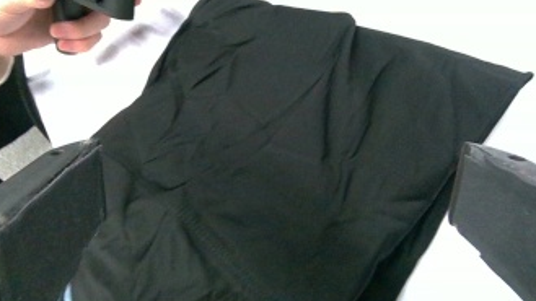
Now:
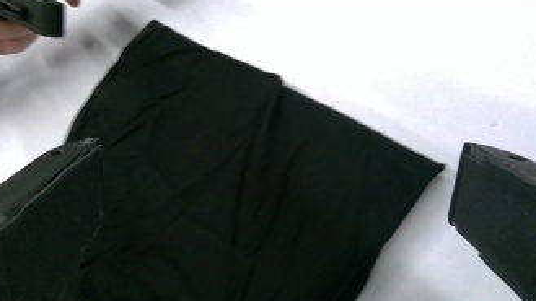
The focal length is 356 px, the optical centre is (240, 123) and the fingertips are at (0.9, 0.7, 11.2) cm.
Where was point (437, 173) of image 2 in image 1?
[526, 81]
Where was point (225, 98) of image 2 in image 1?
[299, 40]
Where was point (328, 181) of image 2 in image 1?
[414, 96]
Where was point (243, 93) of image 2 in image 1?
[316, 34]
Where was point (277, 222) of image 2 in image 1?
[369, 133]
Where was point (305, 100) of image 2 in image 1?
[380, 33]
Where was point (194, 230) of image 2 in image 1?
[284, 151]
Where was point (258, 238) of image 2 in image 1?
[351, 149]
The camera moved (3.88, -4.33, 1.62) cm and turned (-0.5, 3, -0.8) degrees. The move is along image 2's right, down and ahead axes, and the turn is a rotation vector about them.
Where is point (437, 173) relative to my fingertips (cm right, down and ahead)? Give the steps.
Same point in image 1: (526, 81)
Lens distortion: small
Corrected for the turn = (526, 81) rotated by (0.5, -3, 0.8) degrees = (497, 83)
Disparity in y = 83 − 173 = -90 px
Pixels from centre = 83 − 123 = -40 px
Depth = (focal length × move down − pixels from centre × move ahead) / disparity = (356 × (-4.33) − (-40) × 1.62) / (-90) = (-1541.48 − (-64.8)) / (-90) = -1476.68 / (-90) = 16.4 cm
Right of the camera = (x − centre x) × depth / focal length = (437 − 240) × 16.4 / 356 = 9.1 cm
Down from the camera = (y − centre y) × depth / focal length = (173 − 123) × 16.4 / 356 = 2.3 cm
Offset = (right, down, depth) − fingertips = (9.1, 2.3, 16.4) − (0.9, 0.7, 11.2) = (8.2, 1.6, 5.2) cm
Is that point where the fingertips would close? no
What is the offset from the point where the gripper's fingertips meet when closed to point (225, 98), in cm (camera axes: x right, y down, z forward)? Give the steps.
Same point in image 1: (299, 40)
Lens distortion: small
Corrected for the turn = (299, 40) rotated by (0.5, -3, 0.8) degrees = (281, 38)
Disparity in y = 38 − 98 = -60 px
Pixels from centre = 38 − 123 = -85 px
Depth = (focal length × move down − pixels from centre × move ahead) / disparity = (356 × (-4.33) − (-85) × 1.62) / (-60) = (-1541.48 − (-137.7)) / (-60) = -1403.78 / (-60) = 23.4 cm
Right of the camera = (x − centre x) × depth / focal length = (225 − 240) × 23.4 / 356 = -1.0 cm
Down from the camera = (y − centre y) × depth / focal length = (98 − 123) × 23.4 / 356 = -1.6 cm
Offset = (right, down, depth) − fingertips = (-1.0, -1.6, 23.4) − (0.9, 0.7, 11.2) = (-1.9, -2.3, 12.2) cm
Is that point where the fingertips would close? no
